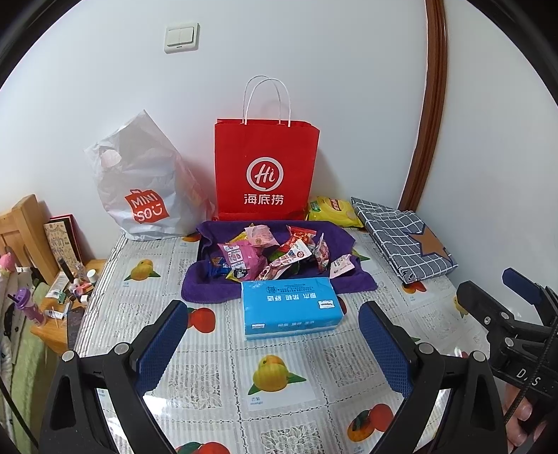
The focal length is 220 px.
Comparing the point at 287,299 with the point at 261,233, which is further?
the point at 261,233

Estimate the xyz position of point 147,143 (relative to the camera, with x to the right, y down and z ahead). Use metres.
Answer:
(-0.248, -0.164, 0.340)

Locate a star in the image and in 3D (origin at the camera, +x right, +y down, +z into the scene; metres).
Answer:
(432, 242), at (0.484, 0.039, 0.562)

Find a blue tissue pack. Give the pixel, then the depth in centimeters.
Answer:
(289, 309), 30.6 centimeters

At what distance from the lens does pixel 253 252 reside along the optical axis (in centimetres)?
39.3

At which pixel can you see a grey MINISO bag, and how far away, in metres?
(142,187), 0.384 metres

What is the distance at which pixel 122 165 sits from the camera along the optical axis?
1.056ft

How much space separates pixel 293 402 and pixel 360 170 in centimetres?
66.3

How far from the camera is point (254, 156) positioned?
1.503ft

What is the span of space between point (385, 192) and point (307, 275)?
0.503m

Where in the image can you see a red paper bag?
(264, 170)

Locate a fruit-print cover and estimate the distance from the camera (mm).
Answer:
(277, 378), 260 mm

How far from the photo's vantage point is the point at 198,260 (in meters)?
0.407

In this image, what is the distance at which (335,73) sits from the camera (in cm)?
48.8

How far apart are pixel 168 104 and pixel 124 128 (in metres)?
0.226

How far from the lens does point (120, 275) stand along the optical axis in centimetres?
37.5

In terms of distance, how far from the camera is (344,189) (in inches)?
27.48

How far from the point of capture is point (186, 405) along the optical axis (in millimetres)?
201

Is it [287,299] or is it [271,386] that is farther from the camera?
[287,299]

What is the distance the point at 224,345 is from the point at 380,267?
1.285 feet

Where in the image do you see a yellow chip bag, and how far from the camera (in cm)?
[331, 210], 60.9 cm

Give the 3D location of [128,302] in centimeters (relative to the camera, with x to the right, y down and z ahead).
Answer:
(-29.0, 14.1, 32.7)
